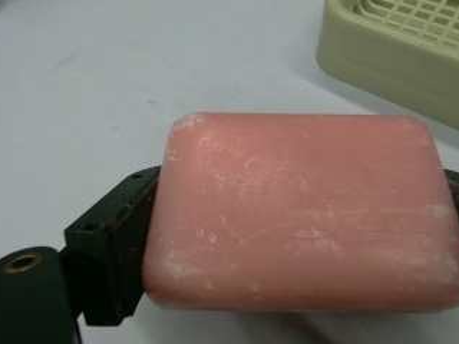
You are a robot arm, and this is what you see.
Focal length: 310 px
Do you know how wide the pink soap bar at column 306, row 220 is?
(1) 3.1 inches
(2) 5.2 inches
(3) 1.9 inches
(3) 1.9 inches
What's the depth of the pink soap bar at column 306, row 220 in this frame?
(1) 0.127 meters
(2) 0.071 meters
(2) 0.071 meters
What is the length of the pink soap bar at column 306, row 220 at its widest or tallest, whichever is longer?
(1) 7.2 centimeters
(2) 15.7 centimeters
(1) 7.2 centimeters
